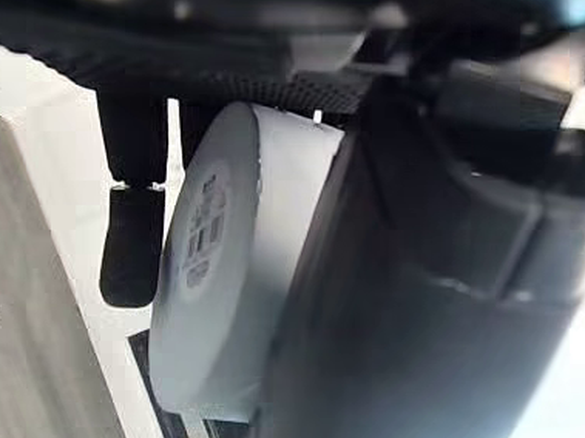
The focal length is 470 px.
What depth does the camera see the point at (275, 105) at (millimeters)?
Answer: 115 millimeters
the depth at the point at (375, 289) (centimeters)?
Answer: 5.6 centimeters
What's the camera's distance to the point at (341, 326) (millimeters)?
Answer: 60 millimeters
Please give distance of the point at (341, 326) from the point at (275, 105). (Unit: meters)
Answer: 0.069 meters
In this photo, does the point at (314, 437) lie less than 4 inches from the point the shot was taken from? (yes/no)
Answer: yes
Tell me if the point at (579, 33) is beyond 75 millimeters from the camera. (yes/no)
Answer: no
